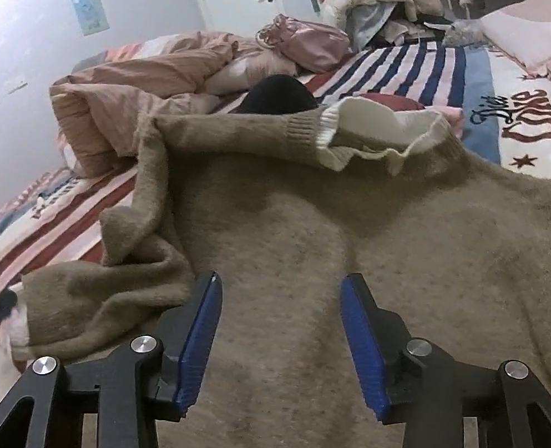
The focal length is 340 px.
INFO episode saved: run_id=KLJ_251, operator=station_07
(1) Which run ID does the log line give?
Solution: KLJ_251
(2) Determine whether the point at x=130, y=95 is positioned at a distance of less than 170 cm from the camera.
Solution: yes
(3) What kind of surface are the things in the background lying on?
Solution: Patterned fabric, like a bedspread
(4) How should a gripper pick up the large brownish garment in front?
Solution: Pinch a raised fold and lift slowly
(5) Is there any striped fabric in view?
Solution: Yes, there is.
